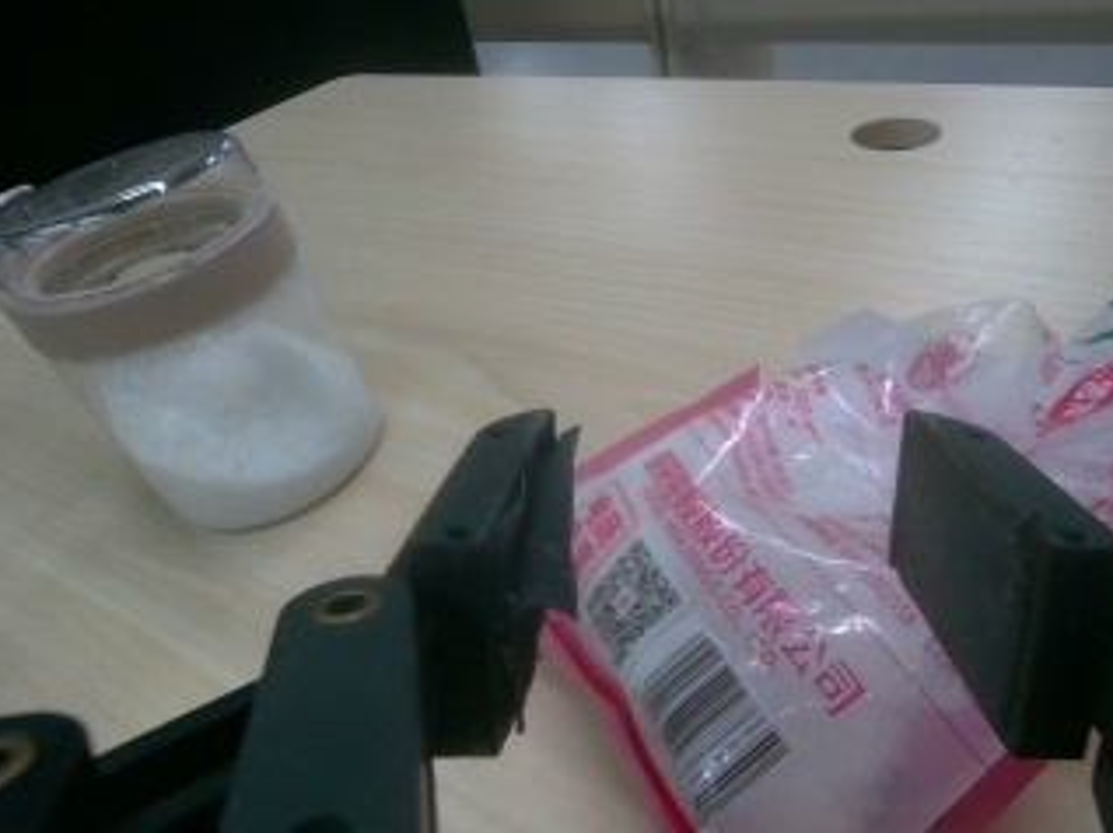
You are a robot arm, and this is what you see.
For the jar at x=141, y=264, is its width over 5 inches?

No

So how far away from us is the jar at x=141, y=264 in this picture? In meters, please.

0.217

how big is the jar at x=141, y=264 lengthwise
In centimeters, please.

12.4

